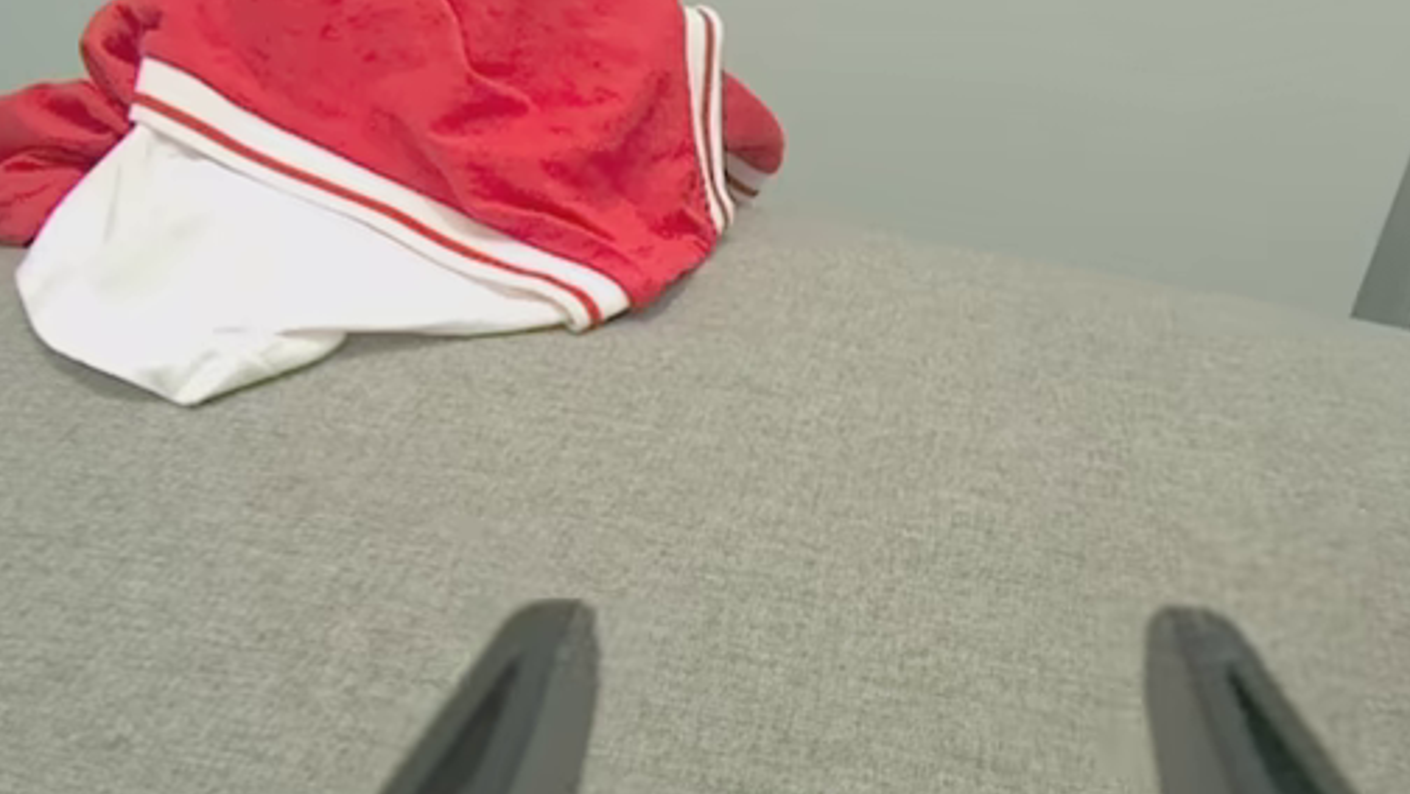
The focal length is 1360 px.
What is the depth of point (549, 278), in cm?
36.3
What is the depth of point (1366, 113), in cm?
69.1
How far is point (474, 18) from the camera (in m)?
0.386
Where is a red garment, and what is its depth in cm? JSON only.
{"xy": [510, 85], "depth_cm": 39.2}
